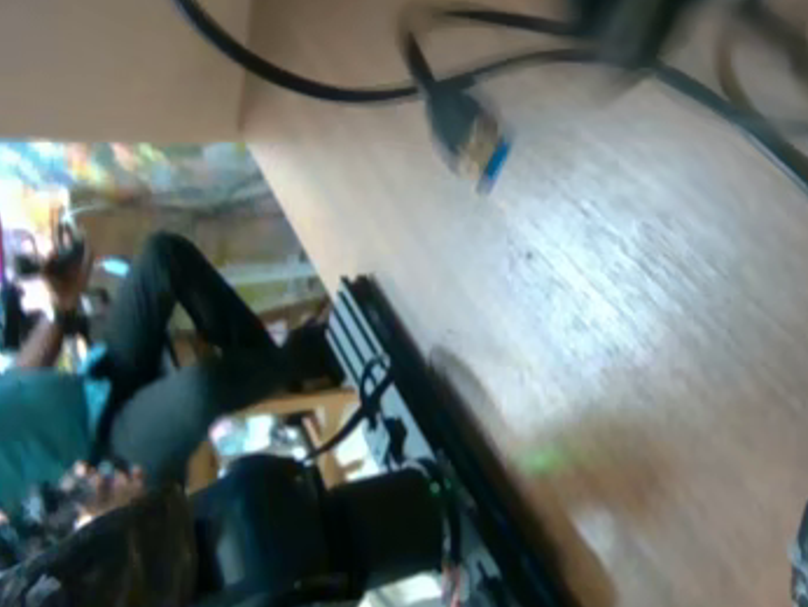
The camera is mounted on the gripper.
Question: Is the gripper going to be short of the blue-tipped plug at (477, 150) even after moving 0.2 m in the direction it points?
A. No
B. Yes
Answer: B. Yes

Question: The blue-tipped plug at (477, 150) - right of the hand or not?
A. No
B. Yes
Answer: A. No

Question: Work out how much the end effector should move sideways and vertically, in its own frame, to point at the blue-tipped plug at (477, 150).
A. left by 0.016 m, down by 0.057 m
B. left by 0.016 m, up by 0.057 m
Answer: A. left by 0.016 m, down by 0.057 m

